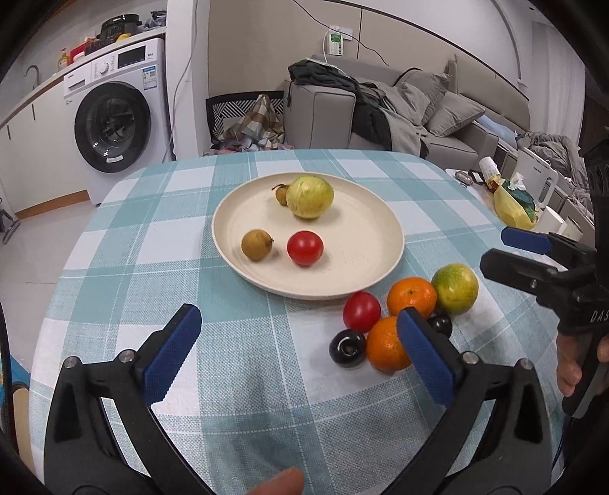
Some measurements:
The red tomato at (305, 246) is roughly 0.03 m across.
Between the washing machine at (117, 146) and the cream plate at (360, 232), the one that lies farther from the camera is the washing machine.
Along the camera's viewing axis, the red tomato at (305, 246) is 0.20 m out.
